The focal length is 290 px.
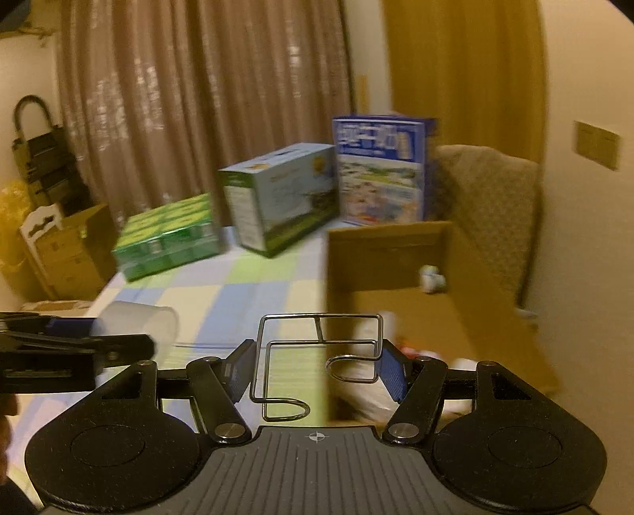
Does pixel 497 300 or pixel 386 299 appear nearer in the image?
pixel 497 300

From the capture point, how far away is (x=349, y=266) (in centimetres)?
50.3

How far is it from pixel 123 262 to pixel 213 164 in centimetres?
103.4

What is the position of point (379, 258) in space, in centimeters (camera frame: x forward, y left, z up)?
(49.1, -10.6, 2.6)

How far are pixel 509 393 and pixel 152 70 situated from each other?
6.130ft

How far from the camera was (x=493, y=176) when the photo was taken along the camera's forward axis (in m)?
0.661

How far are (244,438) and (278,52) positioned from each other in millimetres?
1606

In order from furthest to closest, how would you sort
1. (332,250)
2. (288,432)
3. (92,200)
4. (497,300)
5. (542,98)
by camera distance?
(92,200) → (542,98) → (332,250) → (497,300) → (288,432)

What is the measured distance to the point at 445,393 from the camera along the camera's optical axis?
8.1 centimetres

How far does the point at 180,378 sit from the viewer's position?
0.083m

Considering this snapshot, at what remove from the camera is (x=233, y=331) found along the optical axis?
0.488 metres

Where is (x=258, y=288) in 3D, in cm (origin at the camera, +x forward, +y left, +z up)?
(58.0, 11.4, -2.9)

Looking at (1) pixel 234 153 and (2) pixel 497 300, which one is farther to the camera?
(1) pixel 234 153

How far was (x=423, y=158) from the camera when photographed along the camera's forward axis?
21.36 inches

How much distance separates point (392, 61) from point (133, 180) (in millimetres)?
1634

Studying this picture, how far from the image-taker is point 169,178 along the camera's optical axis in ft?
5.113

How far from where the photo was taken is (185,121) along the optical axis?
133.8 centimetres
